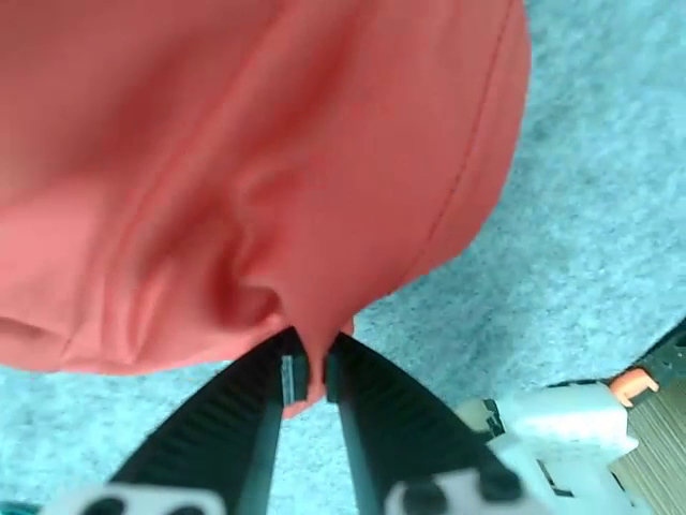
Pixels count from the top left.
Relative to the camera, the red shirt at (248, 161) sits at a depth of 12.0 cm.
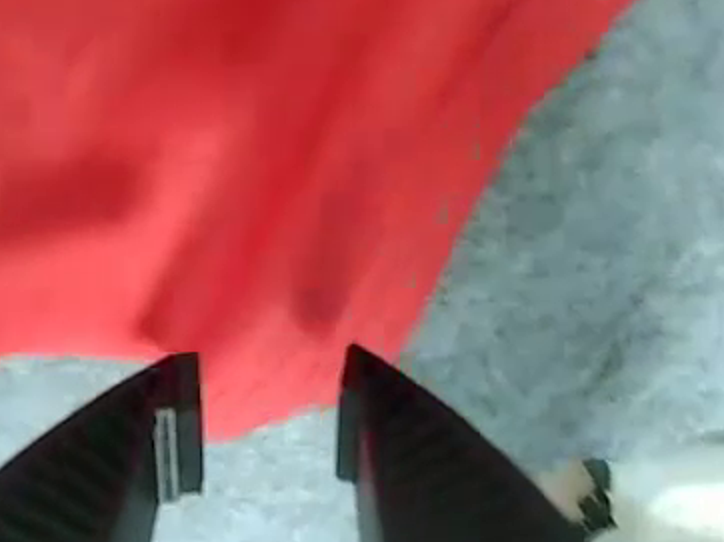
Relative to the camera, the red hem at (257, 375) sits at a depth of 15.9 cm.
